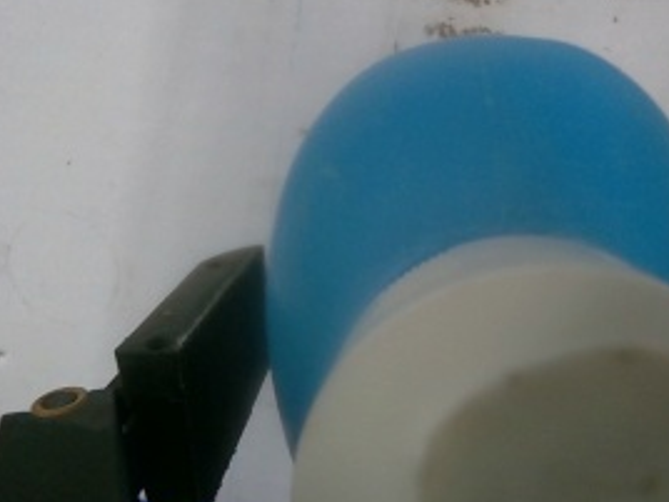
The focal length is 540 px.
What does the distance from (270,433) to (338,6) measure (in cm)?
17.9

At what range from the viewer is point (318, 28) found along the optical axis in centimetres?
20.8

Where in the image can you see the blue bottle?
(488, 178)

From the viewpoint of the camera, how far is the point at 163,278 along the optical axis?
0.779 ft

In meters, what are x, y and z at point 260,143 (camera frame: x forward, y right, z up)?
(0.220, -0.028, 0.042)

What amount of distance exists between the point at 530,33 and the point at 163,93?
5.64 inches

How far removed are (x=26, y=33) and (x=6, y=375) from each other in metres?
0.148

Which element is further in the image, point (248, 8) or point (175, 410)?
point (248, 8)

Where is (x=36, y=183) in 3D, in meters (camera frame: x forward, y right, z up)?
(0.239, -0.123, 0.028)

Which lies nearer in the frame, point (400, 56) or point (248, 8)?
point (400, 56)

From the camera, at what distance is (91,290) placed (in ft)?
0.803

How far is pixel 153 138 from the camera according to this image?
0.227 meters

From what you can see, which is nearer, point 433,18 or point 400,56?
point 400,56

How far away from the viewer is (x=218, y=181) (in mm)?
226

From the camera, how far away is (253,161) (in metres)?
0.222

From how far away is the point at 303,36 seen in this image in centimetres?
21.0

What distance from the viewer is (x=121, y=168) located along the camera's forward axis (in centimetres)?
23.2

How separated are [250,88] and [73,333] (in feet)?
0.437
